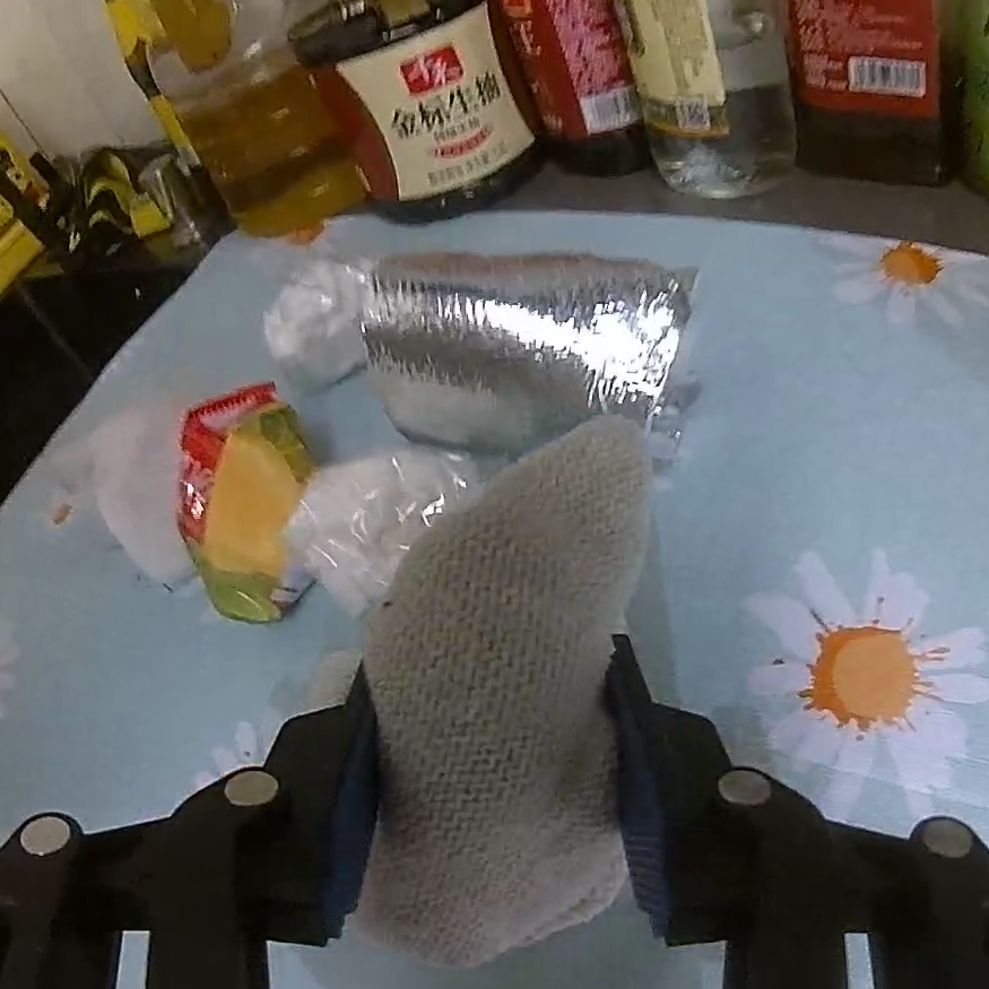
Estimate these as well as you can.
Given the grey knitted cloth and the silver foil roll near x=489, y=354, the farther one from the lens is the silver foil roll.
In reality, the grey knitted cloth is 3.4 cm wide.
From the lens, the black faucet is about 49.8 cm away.
